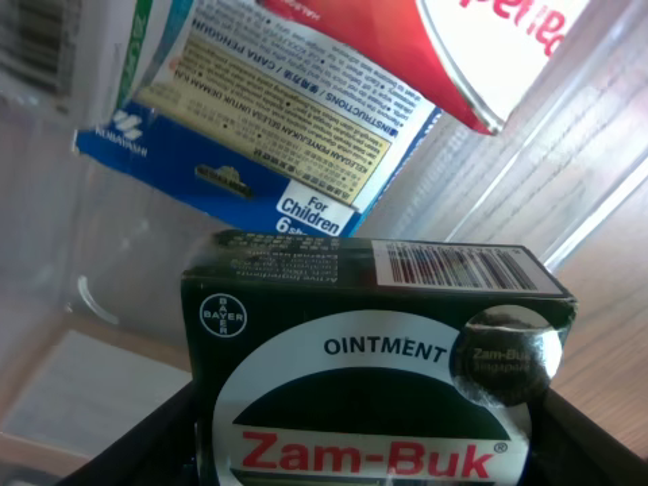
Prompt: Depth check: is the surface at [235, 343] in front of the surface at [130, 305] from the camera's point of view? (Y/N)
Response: Y

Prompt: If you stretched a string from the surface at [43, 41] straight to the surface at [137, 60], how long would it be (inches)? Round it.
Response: 1 in

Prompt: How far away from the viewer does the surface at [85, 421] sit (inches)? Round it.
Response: 12 in

